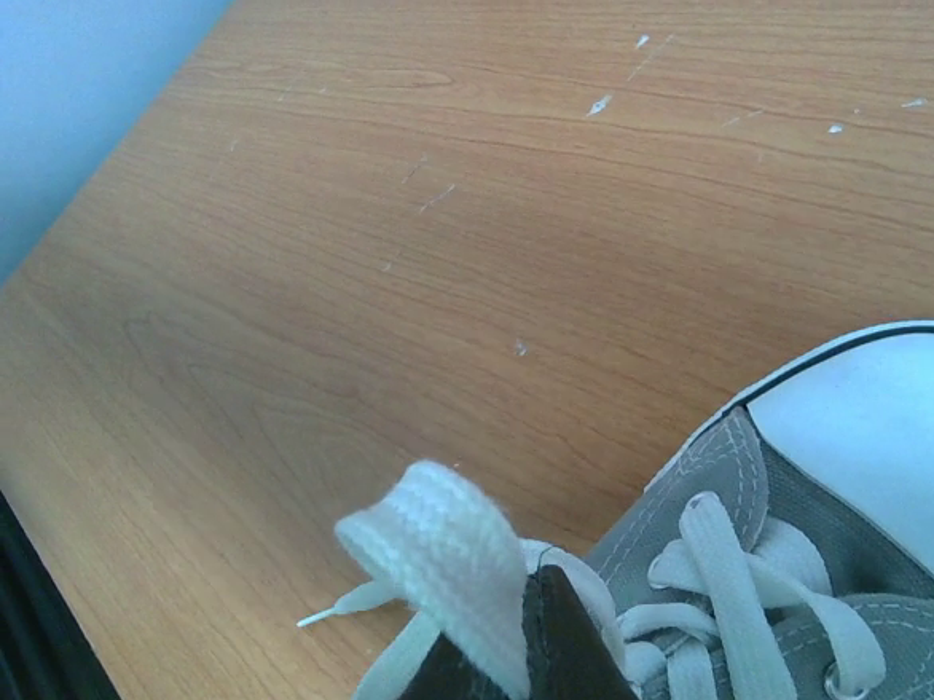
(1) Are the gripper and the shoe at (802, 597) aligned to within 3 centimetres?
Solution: no
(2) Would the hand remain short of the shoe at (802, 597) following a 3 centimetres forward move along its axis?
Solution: no
